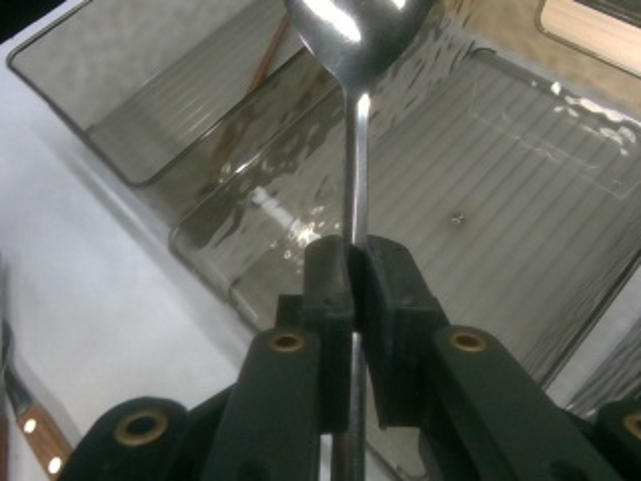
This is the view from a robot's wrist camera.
Give the depth of the spot at (249, 39) relative to the camera. Use centimetres. Round it. Say it as you would aloud. -> thirty-five centimetres
Work out whether the spot at (179, 319) or the spot at (109, 53) is the more distant one. -> the spot at (109, 53)
Distance of the spot at (203, 187) from camera < 20 centimetres? True or false? -> false
In this picture, how far from the camera is the spot at (293, 275) in centimetres? Round it. Say it as you would aloud. -> twenty-six centimetres
what depth is the spot at (263, 319) at
Use centimetres. Round it. Say it as you would aloud. -> twenty-five centimetres
